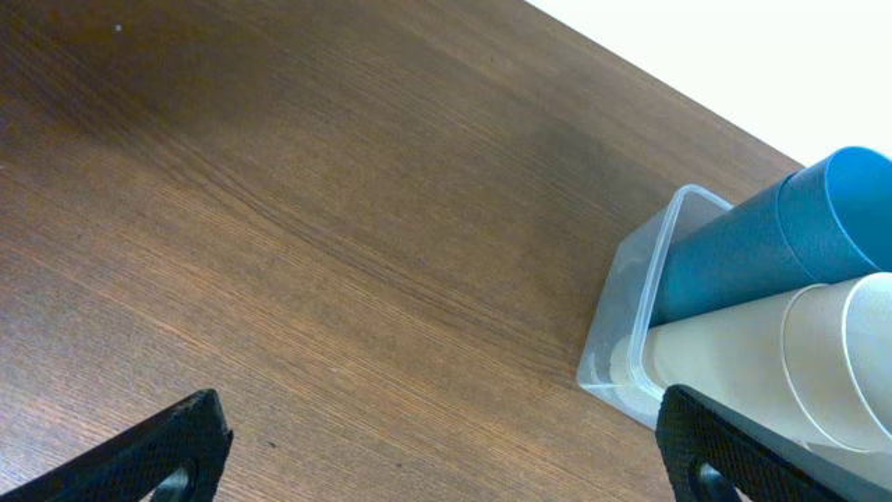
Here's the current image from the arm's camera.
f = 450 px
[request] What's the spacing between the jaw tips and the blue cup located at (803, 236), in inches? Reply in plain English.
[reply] 10.9 inches in a straight line.
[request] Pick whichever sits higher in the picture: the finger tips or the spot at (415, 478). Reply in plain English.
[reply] The finger tips are higher in the picture.
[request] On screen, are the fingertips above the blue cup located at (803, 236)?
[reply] No.
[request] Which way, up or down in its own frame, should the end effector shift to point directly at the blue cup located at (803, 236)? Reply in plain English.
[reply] You'd move down.
